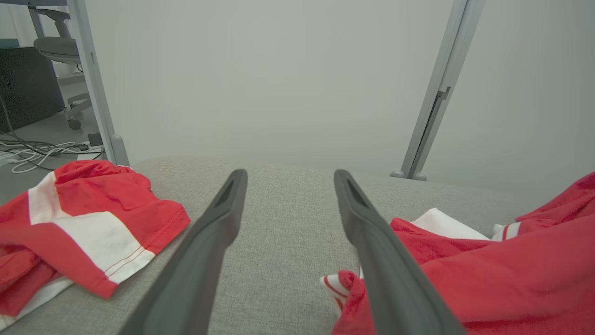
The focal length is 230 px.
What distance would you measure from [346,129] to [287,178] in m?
0.350

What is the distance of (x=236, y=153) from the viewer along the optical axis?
0.743 metres

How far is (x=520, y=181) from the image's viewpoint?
0.665 meters

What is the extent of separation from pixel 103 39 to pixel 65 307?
760mm

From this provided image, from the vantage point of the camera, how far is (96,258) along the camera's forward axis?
18.6 cm

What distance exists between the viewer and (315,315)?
18.2 centimetres

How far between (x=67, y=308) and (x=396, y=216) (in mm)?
348

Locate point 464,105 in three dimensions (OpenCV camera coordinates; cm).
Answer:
(45.0, -15.1, 59.5)

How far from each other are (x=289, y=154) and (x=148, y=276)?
0.548 meters

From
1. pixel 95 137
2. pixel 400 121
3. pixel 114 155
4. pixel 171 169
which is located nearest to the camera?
pixel 171 169

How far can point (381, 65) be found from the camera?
57.8cm

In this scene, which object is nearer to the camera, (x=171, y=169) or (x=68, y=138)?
(x=171, y=169)

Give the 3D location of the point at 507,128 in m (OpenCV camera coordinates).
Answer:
(0.583, -0.091, 0.605)

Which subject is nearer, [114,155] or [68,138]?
[114,155]

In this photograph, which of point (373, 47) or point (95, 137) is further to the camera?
point (95, 137)

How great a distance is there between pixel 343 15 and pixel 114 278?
0.635 metres

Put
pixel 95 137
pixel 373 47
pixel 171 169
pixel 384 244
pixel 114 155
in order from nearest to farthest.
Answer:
1. pixel 384 244
2. pixel 171 169
3. pixel 373 47
4. pixel 114 155
5. pixel 95 137

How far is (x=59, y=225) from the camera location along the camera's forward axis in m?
0.196

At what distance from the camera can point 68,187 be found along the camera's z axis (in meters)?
0.262

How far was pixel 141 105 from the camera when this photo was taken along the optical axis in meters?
0.713

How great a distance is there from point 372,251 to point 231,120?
0.685m

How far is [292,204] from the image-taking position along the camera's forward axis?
0.308 m

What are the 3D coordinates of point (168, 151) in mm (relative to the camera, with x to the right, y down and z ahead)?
(-446, -33, 778)
